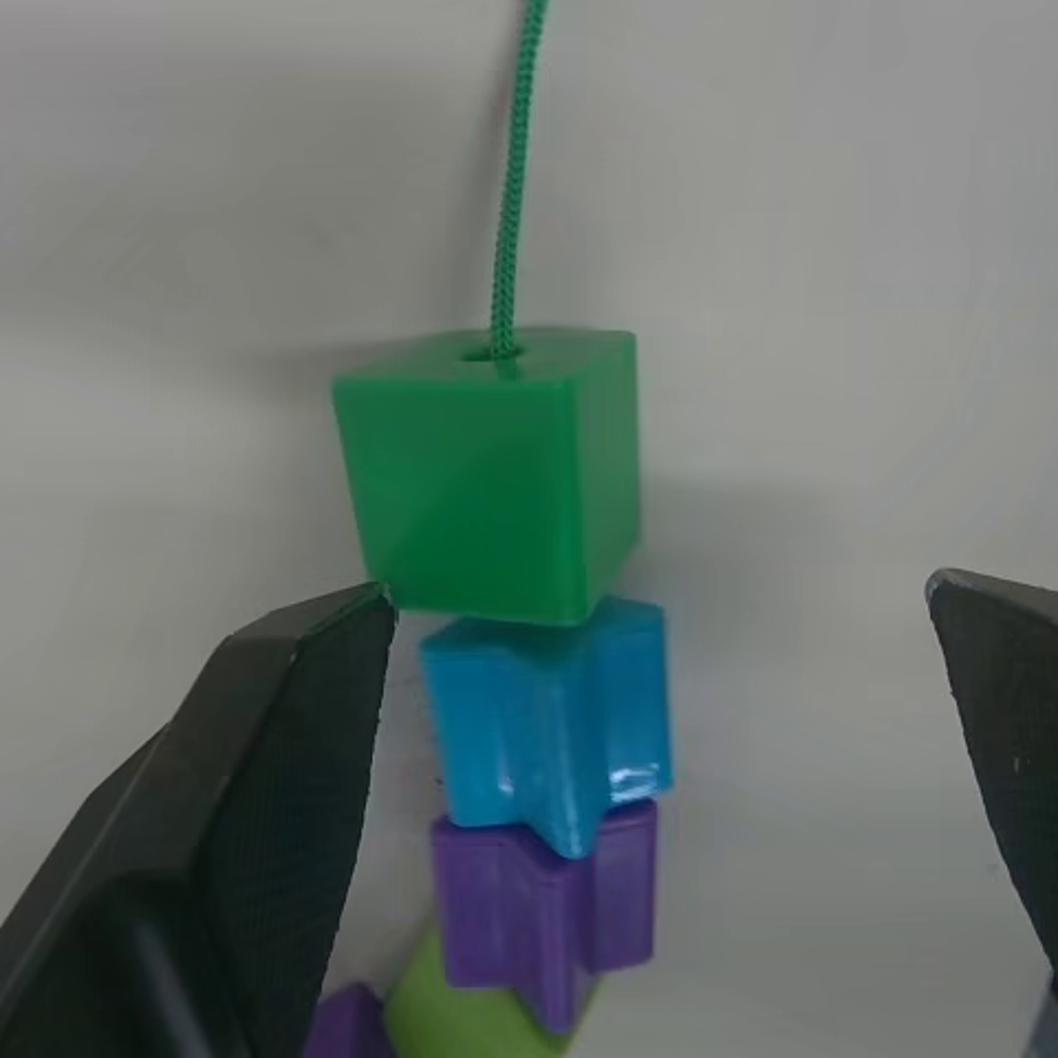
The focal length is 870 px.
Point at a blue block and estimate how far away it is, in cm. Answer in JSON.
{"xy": [547, 721], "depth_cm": 11.8}
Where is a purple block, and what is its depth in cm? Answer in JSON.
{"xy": [543, 920], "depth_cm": 12.5}
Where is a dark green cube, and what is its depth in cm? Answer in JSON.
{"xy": [492, 468], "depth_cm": 9.4}
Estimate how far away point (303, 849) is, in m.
0.073
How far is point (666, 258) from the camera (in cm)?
11.6
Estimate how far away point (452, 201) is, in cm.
11.4
